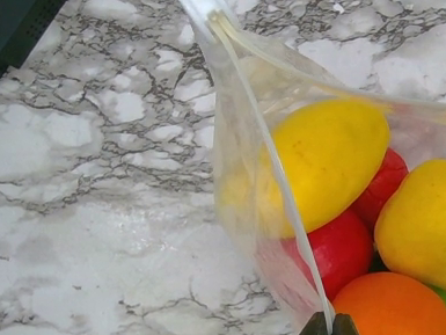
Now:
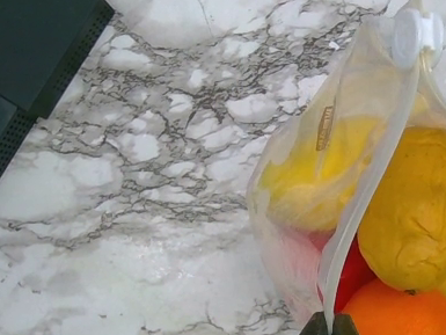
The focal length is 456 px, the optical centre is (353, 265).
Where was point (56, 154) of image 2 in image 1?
[28, 109]
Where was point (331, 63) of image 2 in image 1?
[335, 28]
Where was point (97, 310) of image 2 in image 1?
[72, 280]
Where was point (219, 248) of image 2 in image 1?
[206, 221]
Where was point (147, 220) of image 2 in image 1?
[129, 187]
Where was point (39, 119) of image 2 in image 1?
[11, 69]
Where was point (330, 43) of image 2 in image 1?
[335, 5]
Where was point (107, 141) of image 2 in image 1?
[86, 98]
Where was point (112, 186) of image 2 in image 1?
[91, 147]
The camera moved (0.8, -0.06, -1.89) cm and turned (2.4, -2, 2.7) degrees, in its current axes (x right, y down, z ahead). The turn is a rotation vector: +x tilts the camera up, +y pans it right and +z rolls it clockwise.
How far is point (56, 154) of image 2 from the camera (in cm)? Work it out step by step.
Same point in image 1: (28, 109)
Lens distortion: too large to triangulate
Depth by eye ≈ 35.2 cm
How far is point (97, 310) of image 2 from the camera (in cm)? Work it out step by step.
Same point in image 1: (72, 280)
Lens distortion: small
With the camera's turn undone = (72, 280) rotated by (-2.4, 2, -2.7) degrees = (94, 311)
Shift in x = 94 - 97 = -3 px, too small to triangulate
Depth by eye ≈ 36.6 cm
